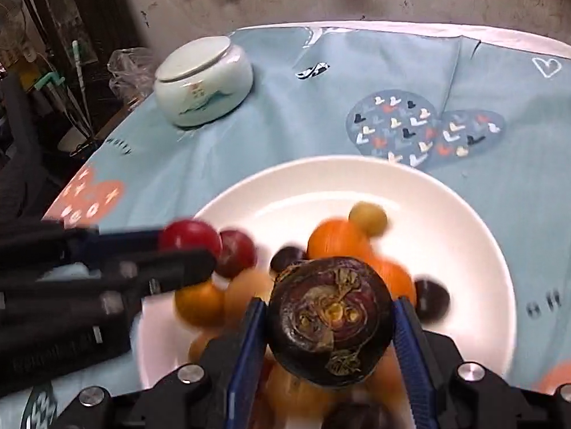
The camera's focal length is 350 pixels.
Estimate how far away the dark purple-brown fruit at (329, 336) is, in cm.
11.7
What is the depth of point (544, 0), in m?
0.679
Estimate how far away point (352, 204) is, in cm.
27.7
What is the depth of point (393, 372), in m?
0.174
